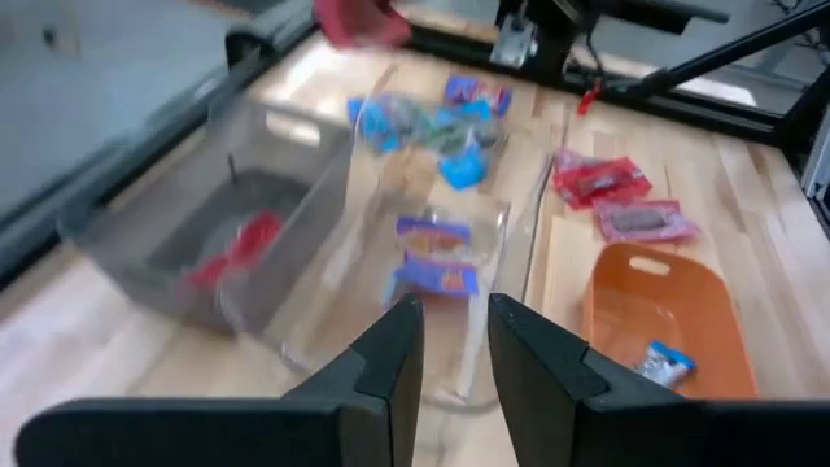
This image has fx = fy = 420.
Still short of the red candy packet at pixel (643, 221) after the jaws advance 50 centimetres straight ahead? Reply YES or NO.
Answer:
NO.
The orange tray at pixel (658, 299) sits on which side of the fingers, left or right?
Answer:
Right.
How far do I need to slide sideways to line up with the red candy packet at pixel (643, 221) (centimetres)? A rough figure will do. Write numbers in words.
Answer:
Twenty-three centimetres right.
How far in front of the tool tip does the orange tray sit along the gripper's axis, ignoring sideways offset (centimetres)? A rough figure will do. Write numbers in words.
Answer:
Twenty-four centimetres.
